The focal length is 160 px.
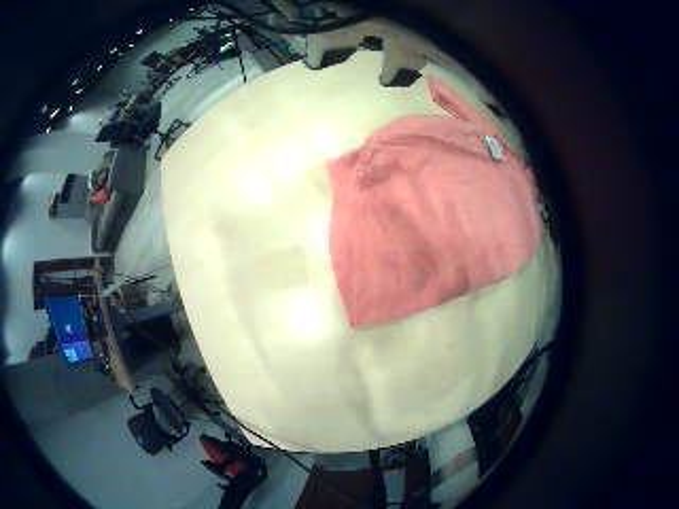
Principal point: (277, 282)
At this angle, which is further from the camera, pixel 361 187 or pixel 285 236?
pixel 285 236

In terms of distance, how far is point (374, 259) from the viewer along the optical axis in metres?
0.135

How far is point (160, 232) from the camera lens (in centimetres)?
149.9

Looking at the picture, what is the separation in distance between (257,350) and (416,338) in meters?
0.210

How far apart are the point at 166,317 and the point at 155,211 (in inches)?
50.54

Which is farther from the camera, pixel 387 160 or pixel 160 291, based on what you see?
pixel 160 291

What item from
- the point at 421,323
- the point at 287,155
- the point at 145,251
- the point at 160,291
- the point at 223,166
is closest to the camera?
the point at 421,323

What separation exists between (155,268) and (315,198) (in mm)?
2039

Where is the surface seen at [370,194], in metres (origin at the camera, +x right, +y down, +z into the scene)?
(0.095, -0.091, 0.135)

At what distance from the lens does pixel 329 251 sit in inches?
6.60

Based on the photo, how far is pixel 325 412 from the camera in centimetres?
18.9

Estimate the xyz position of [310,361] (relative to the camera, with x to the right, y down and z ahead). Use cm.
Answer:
(4.4, 10.4, 19.1)

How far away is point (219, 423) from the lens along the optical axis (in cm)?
131.8

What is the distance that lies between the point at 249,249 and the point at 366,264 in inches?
5.67

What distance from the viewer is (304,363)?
195 mm

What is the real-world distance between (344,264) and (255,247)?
115mm

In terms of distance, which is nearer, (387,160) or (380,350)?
(387,160)

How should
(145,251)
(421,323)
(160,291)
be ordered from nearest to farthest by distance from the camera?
(421,323) < (160,291) < (145,251)

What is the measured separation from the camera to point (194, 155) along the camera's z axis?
24.3cm

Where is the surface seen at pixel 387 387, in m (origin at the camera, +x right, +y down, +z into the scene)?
(0.141, 0.135, 0.154)

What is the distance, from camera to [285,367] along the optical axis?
207 mm

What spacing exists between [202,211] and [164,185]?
0.187 metres

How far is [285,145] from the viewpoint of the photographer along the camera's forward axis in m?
0.174
